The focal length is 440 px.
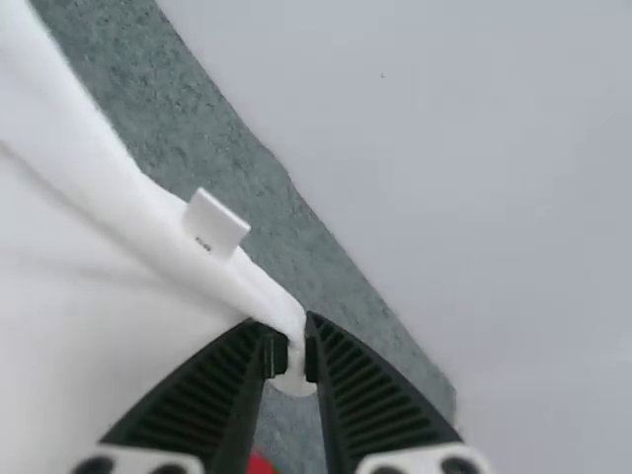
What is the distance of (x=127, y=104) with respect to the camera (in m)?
0.289

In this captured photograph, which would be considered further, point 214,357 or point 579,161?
point 579,161

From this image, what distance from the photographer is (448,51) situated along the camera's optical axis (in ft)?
1.147

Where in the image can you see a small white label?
[216,224]

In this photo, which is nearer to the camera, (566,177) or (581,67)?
(581,67)

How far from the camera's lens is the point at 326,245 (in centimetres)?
43.3

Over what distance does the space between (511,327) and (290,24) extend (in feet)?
1.366

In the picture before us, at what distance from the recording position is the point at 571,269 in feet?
1.517

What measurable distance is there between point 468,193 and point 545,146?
7.6 centimetres

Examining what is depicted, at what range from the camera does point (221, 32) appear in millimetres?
368

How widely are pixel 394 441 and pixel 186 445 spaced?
3.7 centimetres

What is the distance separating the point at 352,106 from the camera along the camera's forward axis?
392 millimetres

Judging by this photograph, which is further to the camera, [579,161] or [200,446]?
[579,161]

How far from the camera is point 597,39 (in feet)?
1.078

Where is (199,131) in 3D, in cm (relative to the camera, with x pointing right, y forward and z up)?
(-9.5, 33.8, 8.0)

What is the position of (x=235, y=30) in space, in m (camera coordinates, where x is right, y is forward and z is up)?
(-0.074, 0.366, 0.170)

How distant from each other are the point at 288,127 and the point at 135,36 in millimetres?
147

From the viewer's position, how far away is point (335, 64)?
1.216ft
